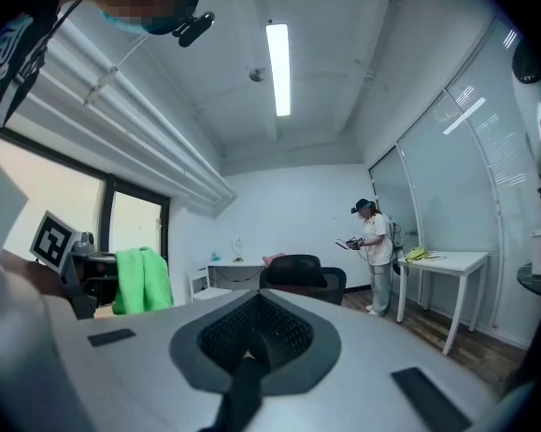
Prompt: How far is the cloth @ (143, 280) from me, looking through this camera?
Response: 148 mm

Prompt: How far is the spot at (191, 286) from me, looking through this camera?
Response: 1625 mm

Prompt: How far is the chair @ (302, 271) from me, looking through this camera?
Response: 763 mm

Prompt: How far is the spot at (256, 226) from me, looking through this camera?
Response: 2718 mm

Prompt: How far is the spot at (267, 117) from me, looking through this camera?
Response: 2339 mm

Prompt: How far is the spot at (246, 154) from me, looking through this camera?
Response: 3115 mm

